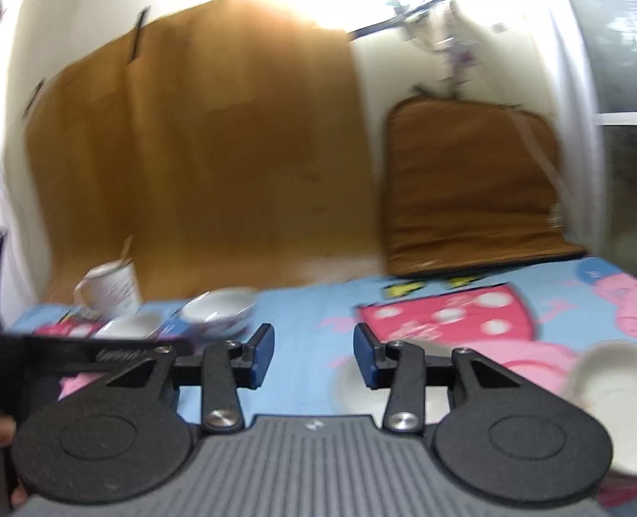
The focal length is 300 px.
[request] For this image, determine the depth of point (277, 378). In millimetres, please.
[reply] 254 mm
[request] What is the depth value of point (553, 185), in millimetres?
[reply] 468 mm
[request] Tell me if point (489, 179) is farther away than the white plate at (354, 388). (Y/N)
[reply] Y
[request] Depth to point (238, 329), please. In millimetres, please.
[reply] 330 mm
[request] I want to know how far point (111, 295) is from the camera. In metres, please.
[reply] 0.419 m
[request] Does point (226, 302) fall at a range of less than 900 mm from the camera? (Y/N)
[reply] Y
